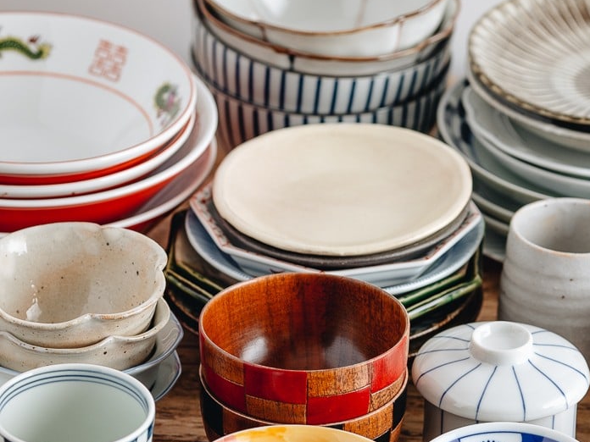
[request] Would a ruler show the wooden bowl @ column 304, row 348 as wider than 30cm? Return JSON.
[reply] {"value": false}
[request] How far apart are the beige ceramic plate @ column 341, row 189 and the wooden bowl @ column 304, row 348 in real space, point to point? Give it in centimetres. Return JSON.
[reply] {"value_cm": 12.9}
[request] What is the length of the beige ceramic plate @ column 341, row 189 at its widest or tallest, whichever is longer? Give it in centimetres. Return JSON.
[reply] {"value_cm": 15.3}
